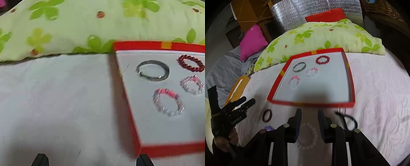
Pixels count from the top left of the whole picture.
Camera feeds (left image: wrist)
how far is the point at (66, 100) from the red tray at (173, 149) in real life
approx. 18.0 cm
how much further is the point at (79, 114) than the red tray at (173, 149) from the cam
approx. 7.5 cm
Say how far the point at (16, 81) is from the point at (60, 48).
approx. 12.3 cm
dist the point at (105, 36) to the point at (79, 114)?
approx. 19.8 cm
Does the point at (66, 100) fall at a range of less than 20 cm from the camera? Reply YES or NO.
NO
Which one is deeper in the image, the point at (16, 81) or the point at (27, 2)?
the point at (27, 2)
